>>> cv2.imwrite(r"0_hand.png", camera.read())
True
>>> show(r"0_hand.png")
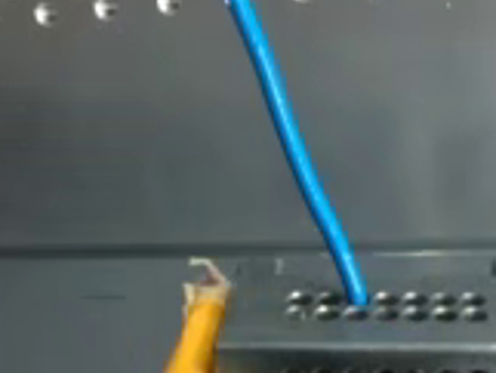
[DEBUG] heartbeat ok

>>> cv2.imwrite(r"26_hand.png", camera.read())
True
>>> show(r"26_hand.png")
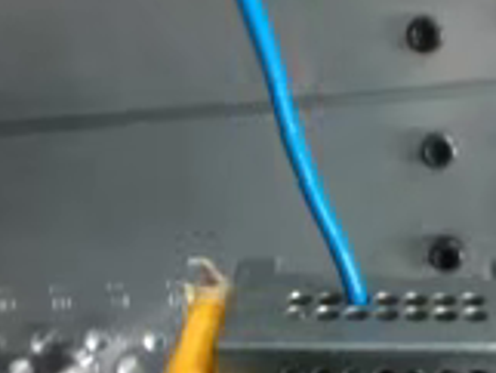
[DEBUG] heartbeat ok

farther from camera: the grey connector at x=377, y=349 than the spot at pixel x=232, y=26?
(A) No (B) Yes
A
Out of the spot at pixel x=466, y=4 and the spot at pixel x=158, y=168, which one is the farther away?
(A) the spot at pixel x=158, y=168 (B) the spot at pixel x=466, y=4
A
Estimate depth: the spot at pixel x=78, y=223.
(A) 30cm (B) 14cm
A
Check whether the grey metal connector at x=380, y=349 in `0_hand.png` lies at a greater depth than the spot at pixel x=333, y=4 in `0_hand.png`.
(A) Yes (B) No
B
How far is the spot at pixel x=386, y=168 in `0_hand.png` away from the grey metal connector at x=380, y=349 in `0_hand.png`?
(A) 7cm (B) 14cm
B
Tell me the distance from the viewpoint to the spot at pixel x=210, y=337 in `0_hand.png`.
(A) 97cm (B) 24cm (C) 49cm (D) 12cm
D
